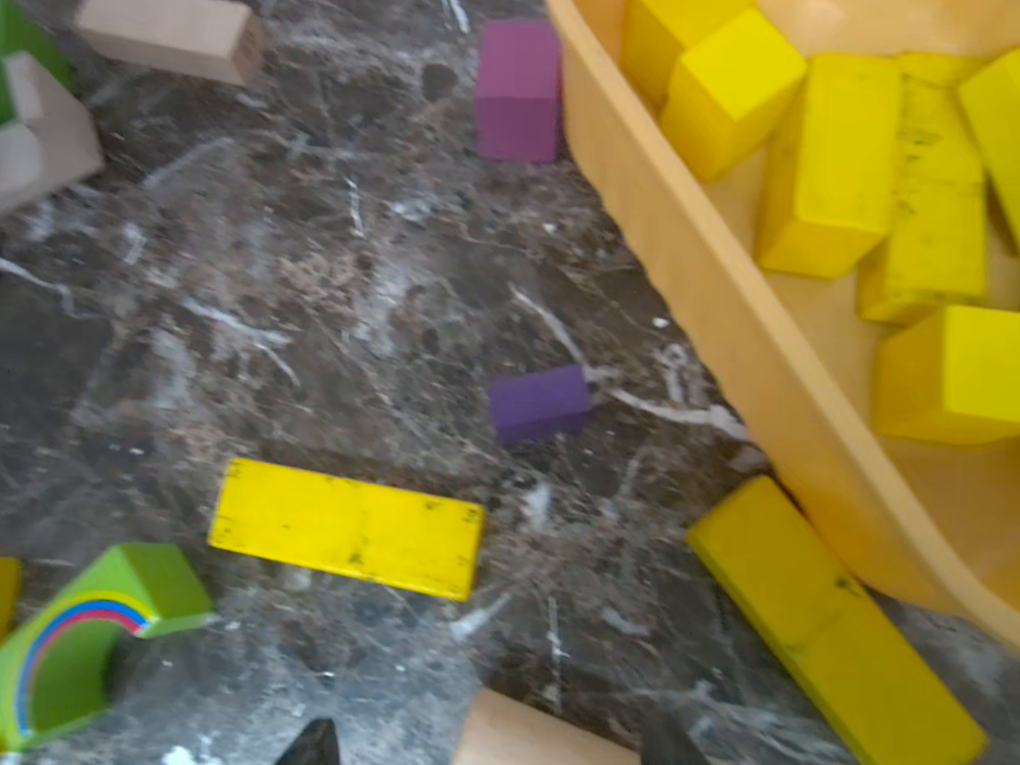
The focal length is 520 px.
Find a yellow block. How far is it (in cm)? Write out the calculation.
Position in the image: (912, 733)
Endpoints: (794, 677), (878, 607)
Size in pixels = √((878 − 794)² + (677 − 607)²) = 109 px
Physical size ≈ 3.2 cm
Distance = focal length × physical size / size in pixels = 520 × 3.2 / 109 = 15.3 cm
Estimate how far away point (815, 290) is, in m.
0.184
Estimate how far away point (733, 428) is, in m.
0.182
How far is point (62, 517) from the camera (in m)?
0.196
